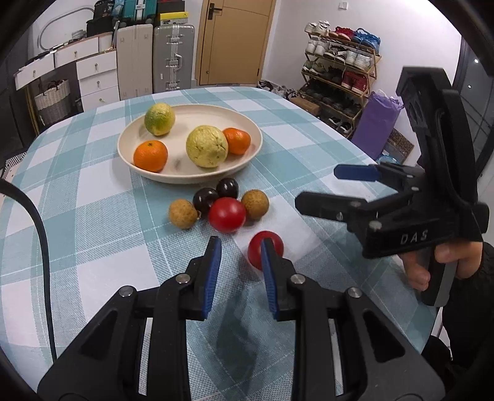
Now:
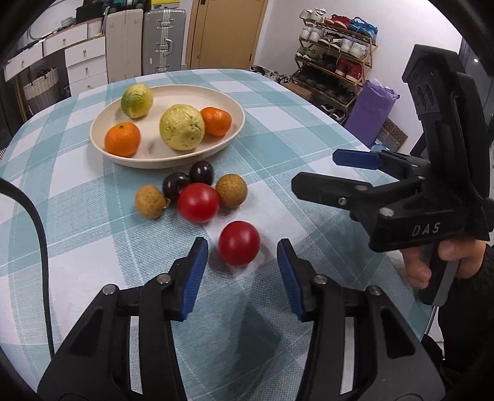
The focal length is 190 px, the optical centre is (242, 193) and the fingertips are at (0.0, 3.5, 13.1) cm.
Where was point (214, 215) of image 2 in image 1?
[240, 226]
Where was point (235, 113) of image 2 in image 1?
[253, 133]
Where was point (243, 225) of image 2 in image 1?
[269, 235]
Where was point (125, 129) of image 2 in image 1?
[154, 147]
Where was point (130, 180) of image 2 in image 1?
[159, 194]
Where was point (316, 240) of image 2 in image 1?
[329, 246]
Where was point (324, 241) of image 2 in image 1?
[336, 247]
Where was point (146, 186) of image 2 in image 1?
[179, 200]
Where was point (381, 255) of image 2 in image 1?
[385, 261]
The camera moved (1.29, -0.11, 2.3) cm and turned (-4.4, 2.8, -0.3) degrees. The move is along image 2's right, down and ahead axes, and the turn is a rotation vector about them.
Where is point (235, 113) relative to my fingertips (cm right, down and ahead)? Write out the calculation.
In image 1: (253, 133)
Lens distortion: small
Corrected for the turn = (253, 133) rotated by (4.4, -2.8, 0.3) degrees = (244, 117)
Disparity in x = 244 − 235 = 9 px, too small to triangulate
Depth ≈ 25.1 cm
Right of the camera ≈ -0.9 cm
Down from the camera ≈ -11.2 cm
Offset = (right, down, depth) − fingertips = (-0.9, -11.2, 25.1) − (0.0, 3.5, 13.1) = (-0.9, -14.7, 12.0) cm
If I closed now, would that point be between the fingertips? no
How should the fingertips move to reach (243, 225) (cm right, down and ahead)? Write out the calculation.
In image 1: (269, 235)
Lens distortion: small
Corrected for the turn = (269, 235) rotated by (4.4, -2.8, 0.3) degrees = (259, 220)
Disparity in x = 259 − 243 = 16 px
Pixels from centre = 259 − 242 = 17 px
Depth = (focal length × move right − pixels from centre × move ahead) ÷ disparity = (190 × 1.29 − 17 × 2.3) ÷ 16 = (245.1 − 39.1) ÷ 16 = 206 ÷ 16 = 12.9 cm
Right of the camera = (x − centre x) × depth ÷ focal length = (243 − 242) × 12.9 ÷ 190 = 0.1 cm
Down from the camera = (y − centre y) × depth ÷ focal length = (225 − 193) × 12.9 ÷ 190 = 2.2 cm
Offset = (right, down, depth) − fingertips = (0.1, 2.2, 12.9) − (0.0, 3.5, 13.1) = (0.1, -1.3, -0.2) cm
If I closed now, would that point be between the fingertips? maybe
